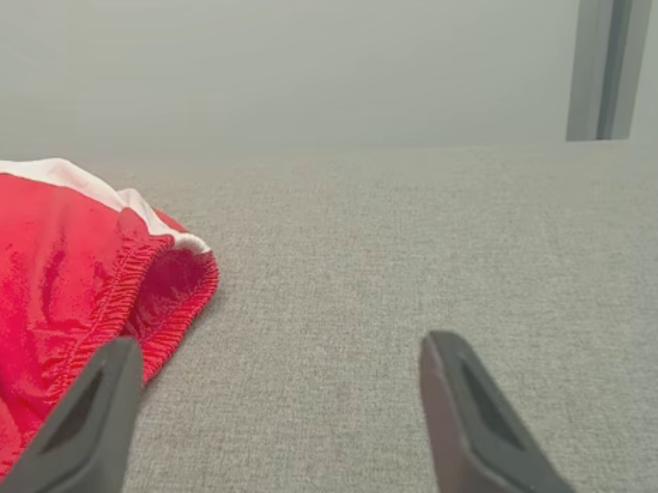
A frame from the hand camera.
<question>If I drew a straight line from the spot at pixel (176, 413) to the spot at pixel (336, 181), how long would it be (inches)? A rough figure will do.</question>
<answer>Around 8 in.</answer>
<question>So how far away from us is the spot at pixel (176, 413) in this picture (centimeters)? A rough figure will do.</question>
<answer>That's 25 cm.</answer>
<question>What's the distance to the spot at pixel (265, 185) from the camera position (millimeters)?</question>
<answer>Maybe 440 mm.</answer>
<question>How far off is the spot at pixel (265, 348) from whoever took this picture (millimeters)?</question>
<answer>Roughly 283 mm from the viewpoint.</answer>
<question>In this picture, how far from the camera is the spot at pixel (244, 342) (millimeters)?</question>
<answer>The depth is 288 mm.</answer>
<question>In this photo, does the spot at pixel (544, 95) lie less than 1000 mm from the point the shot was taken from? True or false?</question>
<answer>true</answer>
